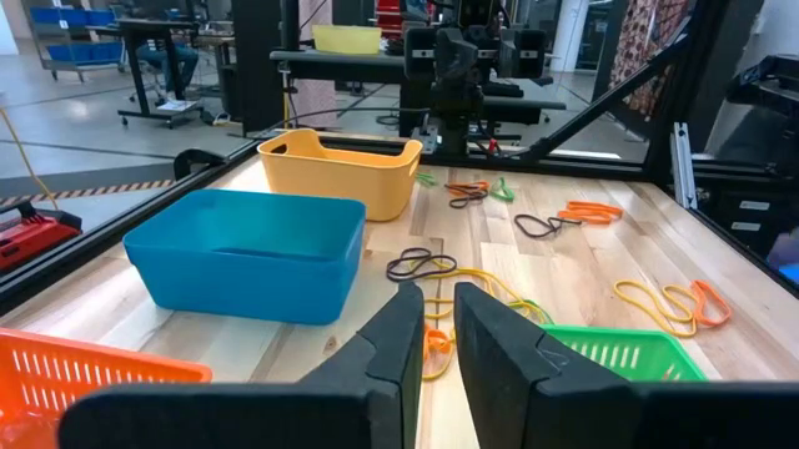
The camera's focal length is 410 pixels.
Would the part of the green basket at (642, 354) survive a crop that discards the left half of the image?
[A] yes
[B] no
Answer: [A]
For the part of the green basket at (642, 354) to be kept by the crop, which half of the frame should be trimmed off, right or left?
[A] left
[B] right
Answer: [A]
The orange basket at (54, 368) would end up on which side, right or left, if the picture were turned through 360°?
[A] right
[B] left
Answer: [B]
